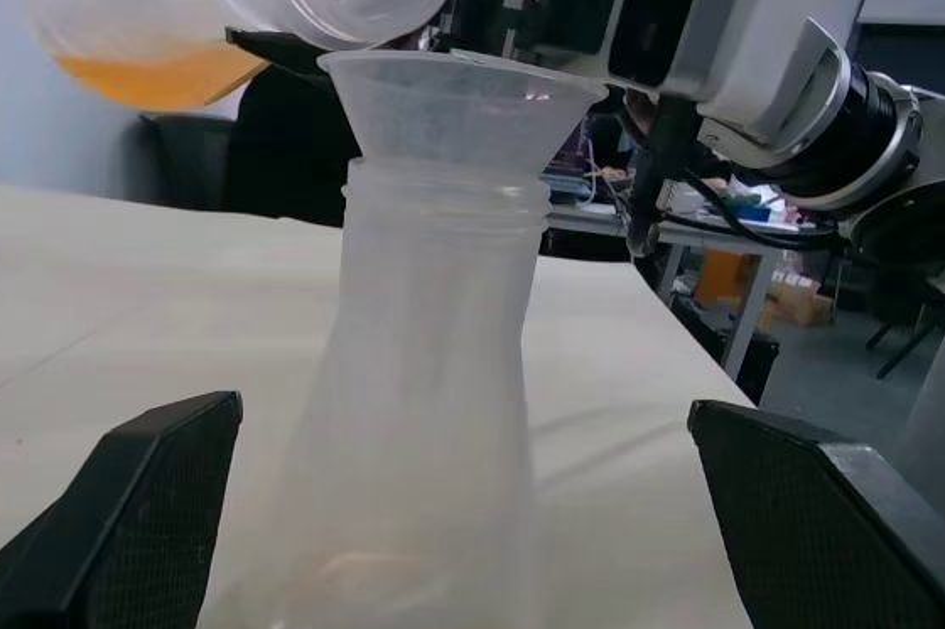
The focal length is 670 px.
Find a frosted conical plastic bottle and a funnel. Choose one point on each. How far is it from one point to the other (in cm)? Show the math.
Frosted conical plastic bottle: pixel (456, 155), depth ≈ 12.5 cm
Funnel: pixel (490, 113), depth ≈ 12.1 cm
Gap in the image plane ≈ 0.9 cm
Depth gap = 12.5 − 12.1 = 0.4 cm
Distance = √(gap in the image plane² + depth gap²) = √(0.9² + 0.4²) = 1.0 cm
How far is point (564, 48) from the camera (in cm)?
18.0
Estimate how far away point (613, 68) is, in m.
0.18
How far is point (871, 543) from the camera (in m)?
0.06
